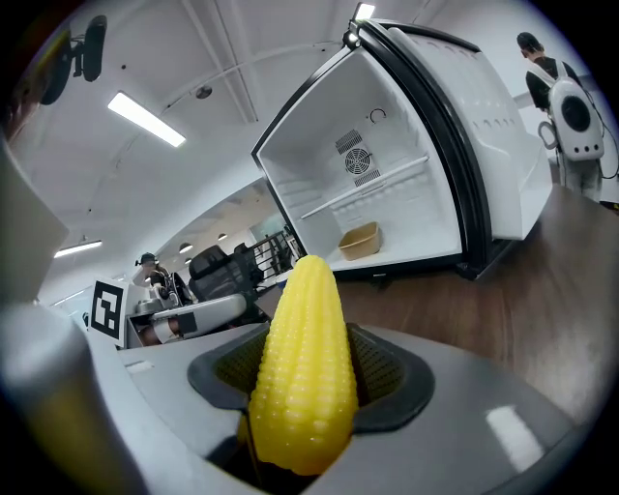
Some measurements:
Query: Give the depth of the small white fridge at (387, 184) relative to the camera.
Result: 41.5 centimetres.
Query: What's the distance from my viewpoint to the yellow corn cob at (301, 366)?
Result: 6.1 centimetres.
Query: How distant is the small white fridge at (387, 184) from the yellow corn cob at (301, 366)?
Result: 50.9 centimetres.
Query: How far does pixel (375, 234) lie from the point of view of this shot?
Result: 36.1 centimetres.
